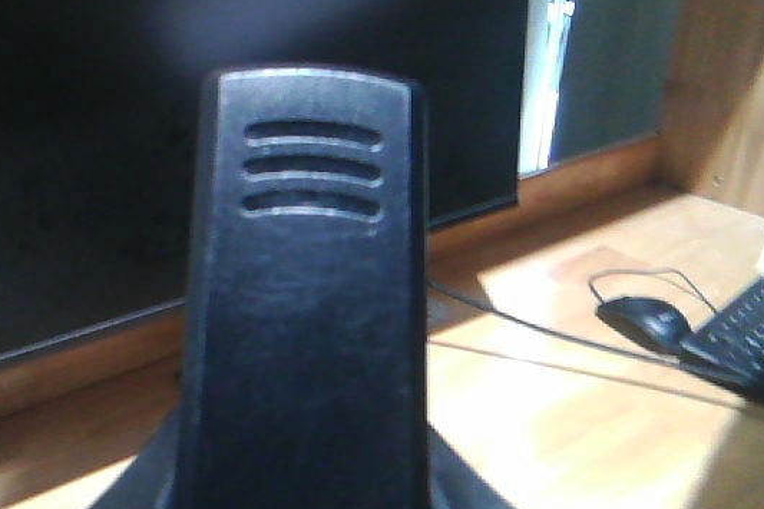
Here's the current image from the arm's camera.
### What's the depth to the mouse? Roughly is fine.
781 millimeters

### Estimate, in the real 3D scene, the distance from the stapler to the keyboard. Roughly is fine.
791 millimeters

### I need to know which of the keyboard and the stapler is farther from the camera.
the keyboard

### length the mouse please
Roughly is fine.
102 millimeters

